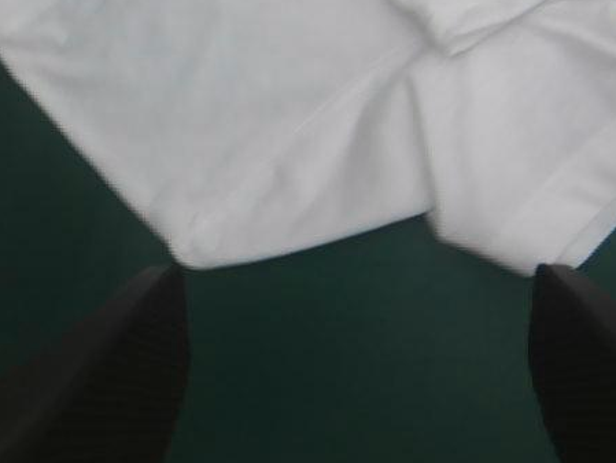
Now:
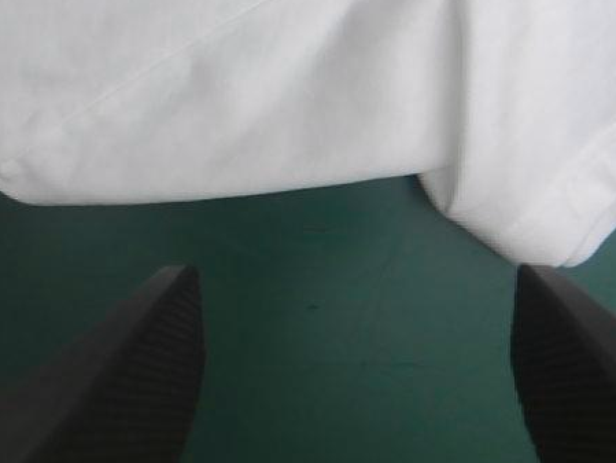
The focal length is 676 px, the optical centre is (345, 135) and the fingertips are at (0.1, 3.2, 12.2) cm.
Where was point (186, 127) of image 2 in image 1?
[275, 209]
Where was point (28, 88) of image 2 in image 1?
[189, 201]
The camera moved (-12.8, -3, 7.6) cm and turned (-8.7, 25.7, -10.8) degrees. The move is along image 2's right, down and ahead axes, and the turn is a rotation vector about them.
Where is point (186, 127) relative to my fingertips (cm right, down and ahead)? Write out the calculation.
In image 1: (275, 209)
Lens distortion: small
With the camera's turn undone = (275, 209) rotated by (8.7, -25.7, 10.8) degrees = (-74, 59)
Parallax in x = -74 - 186 = -260 px
Pixels from centre = -74 - 345 = -419 px
Depth = (focal length * move right - pixels from centre * move ahead) / parallax = (676 * (-12.8) - (-419) * 7.6) / (-260) = (-8652.8 - (-3184.4)) / (-260) = -5468.4 / (-260) = 21.0 cm
Right of the camera = (x - centre x) * depth / focal length = (186 - 345) * 21.0 / 676 = -4.9 cm
Down from the camera = (y - centre y) * depth / focal length = (127 - 135) * 21.0 / 676 = -0.2 cm
From the fingertips = (right, down, depth) - fingertips = (-4.9, -0.2, 21.0) - (0.1, 3.2, 12.2) = (-5.0, -3.4, 8.8) cm
Would the fingertips close on that exact spot? no
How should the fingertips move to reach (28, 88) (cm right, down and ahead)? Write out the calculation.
In image 1: (189, 201)
Lens distortion: small
With the camera's turn undone = (189, 201) rotated by (8.7, -25.7, 10.8) degrees = (-197, 28)
Parallax in x = -197 - 28 = -225 px
Pixels from centre = -197 - 345 = -542 px
Depth = (focal length * move right - pixels from centre * move ahead) / parallax = (676 * (-12.8) - (-542) * 7.6) / (-225) = (-8652.8 - (-4119.2)) / (-225) = -4533.6 / (-225) = 20.1 cm
Right of the camera = (x - centre x) * depth / focal length = (28 - 345) * 20.1 / 676 = -9.4 cm
Down from the camera = (y - centre y) * depth / focal length = (88 - 135) * 20.1 / 676 = -1.4 cm
From the fingertips = (right, down, depth) - fingertips = (-9.4, -1.4, 20.1) - (0.1, 3.2, 12.2) = (-9.5, -4.6, 7.9) cm
Would the fingertips close on that exact spot? no
